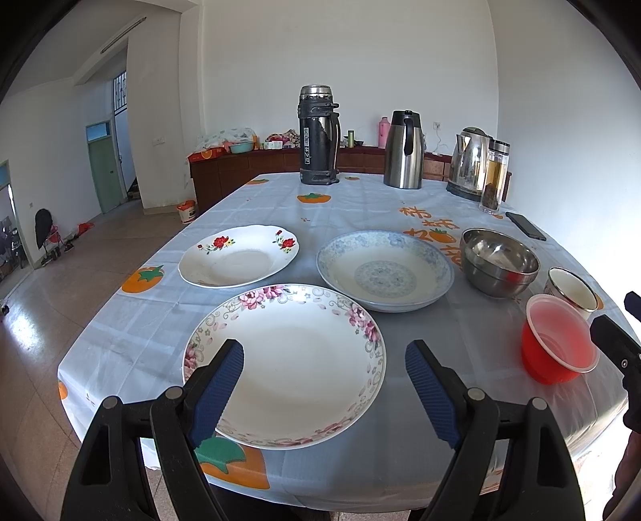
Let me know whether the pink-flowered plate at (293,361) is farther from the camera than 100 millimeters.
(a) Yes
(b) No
(a) Yes
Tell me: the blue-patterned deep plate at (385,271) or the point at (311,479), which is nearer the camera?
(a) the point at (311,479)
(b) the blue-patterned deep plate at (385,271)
(a) the point at (311,479)
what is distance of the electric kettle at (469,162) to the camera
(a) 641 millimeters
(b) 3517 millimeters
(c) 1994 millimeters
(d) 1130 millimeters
(a) 641 millimeters
